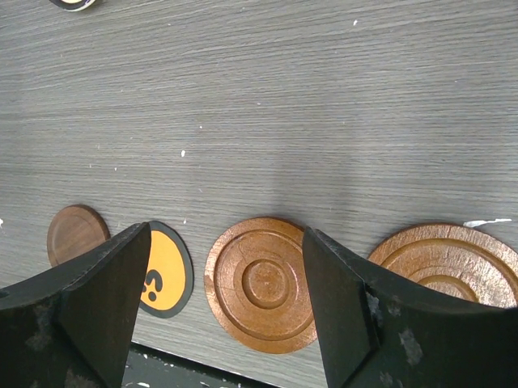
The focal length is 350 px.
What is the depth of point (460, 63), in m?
0.227
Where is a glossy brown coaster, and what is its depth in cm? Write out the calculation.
Location: (255, 282)
Edges: (249, 220), (266, 351)
Size in pixels = √((266 − 249)² + (351 − 220)²) = 132 px
Physical size ≈ 10.7 cm
Distance from the camera = focal length × physical size ÷ size in pixels = 350 × 10.7 ÷ 132 = 28.4 cm
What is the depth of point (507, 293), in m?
0.211
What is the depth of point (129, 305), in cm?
12.4
